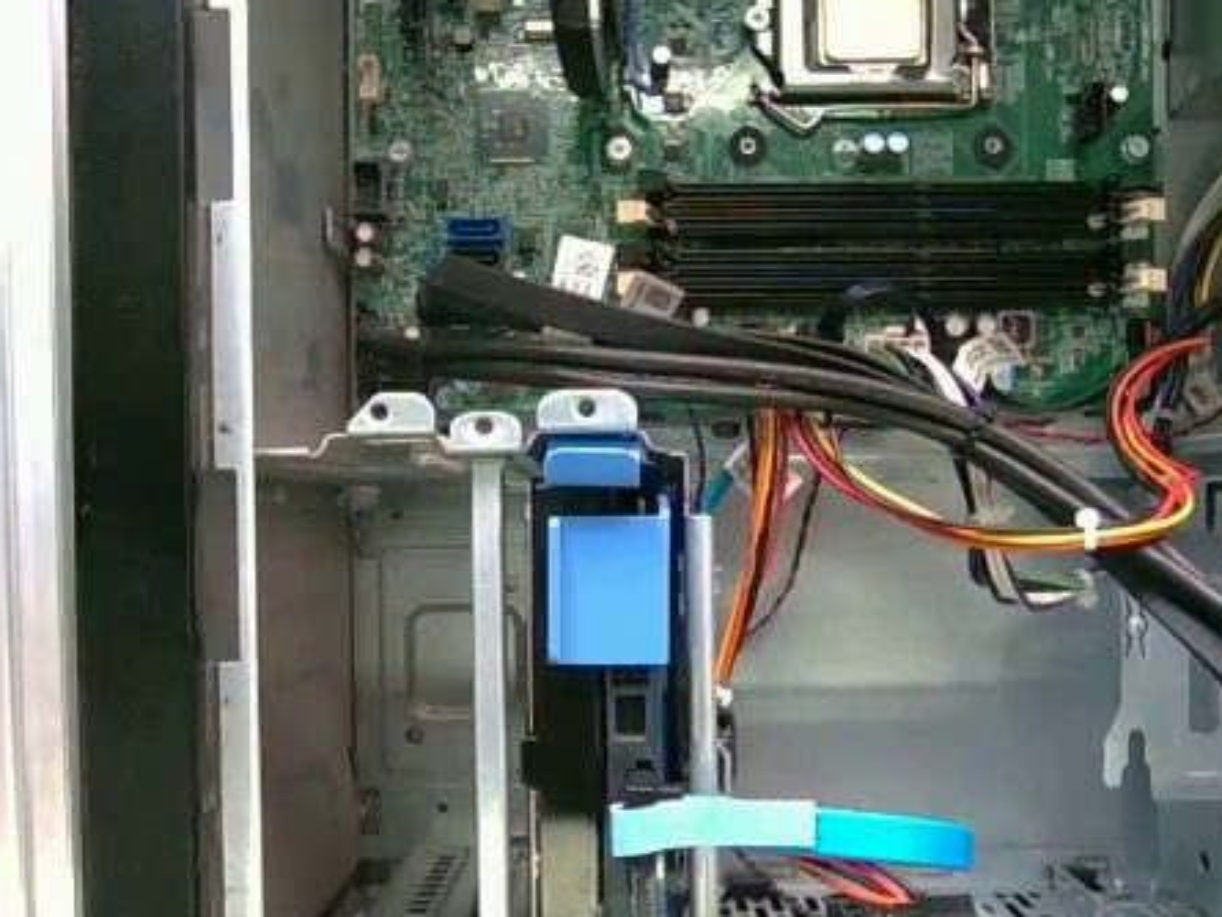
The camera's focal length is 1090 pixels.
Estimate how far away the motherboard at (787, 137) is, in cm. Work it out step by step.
Physical size ≈ 24.4 cm
Endpoints: (355, 137), (1154, 137)
Size in pixels = 1154 - 355 = 799 px
Distance from the camera = focal length · physical size / size in pixels = 1090 · 24.4 / 799 = 33.3 cm
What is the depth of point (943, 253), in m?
0.323
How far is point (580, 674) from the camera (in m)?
0.194
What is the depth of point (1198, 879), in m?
0.314
